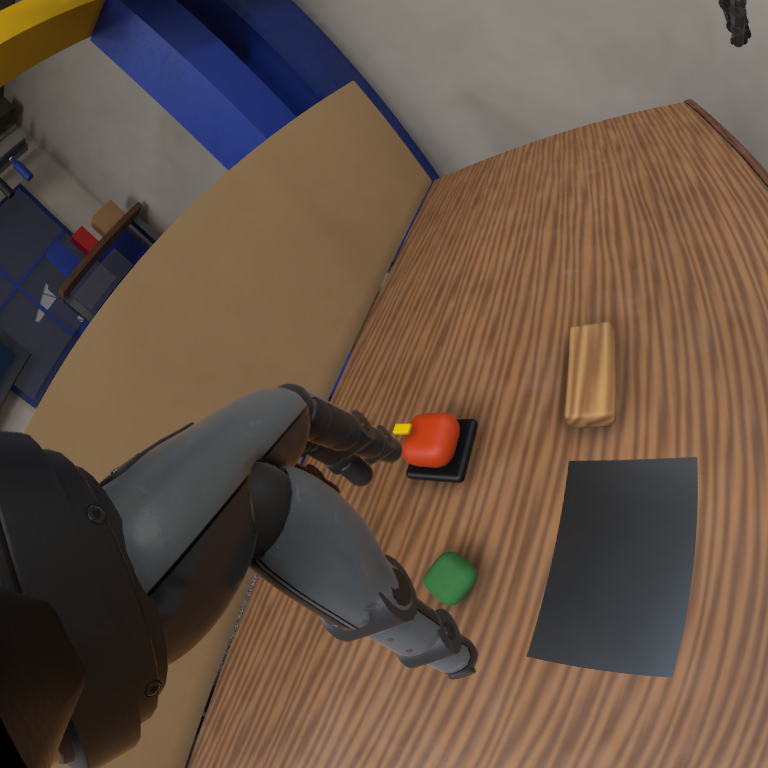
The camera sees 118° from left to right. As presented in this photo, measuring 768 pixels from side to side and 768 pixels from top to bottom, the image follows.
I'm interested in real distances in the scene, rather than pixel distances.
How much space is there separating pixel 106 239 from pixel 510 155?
2.727 metres

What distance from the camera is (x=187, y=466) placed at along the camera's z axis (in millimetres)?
67

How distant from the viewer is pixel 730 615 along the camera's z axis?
18.0cm

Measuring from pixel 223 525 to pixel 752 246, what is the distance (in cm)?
66.7

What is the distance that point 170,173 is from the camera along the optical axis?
202.4 cm

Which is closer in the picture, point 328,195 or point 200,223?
point 200,223

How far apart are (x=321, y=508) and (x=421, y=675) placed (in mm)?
388

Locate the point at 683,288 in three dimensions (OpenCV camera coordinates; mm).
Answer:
(413, -132, 387)

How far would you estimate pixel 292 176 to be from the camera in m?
0.721

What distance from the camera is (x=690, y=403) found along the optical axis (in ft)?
1.038

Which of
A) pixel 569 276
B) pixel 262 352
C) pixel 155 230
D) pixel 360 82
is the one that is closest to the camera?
pixel 569 276

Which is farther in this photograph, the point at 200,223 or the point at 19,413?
the point at 19,413

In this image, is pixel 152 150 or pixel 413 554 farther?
pixel 152 150

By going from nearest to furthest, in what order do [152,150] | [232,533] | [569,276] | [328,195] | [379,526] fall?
[232,533]
[379,526]
[569,276]
[328,195]
[152,150]

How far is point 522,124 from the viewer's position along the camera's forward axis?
4.101ft

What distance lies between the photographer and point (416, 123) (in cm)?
141.1

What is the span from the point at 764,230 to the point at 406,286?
73.5 cm

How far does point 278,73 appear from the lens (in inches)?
42.35

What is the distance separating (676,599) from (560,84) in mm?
1658

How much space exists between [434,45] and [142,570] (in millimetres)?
1738

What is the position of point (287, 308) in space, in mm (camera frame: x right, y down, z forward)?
(-187, -146, 698)

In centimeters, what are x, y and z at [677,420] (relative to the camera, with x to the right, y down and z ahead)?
(32.0, 4.0, 31.9)

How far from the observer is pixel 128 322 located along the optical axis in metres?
0.468
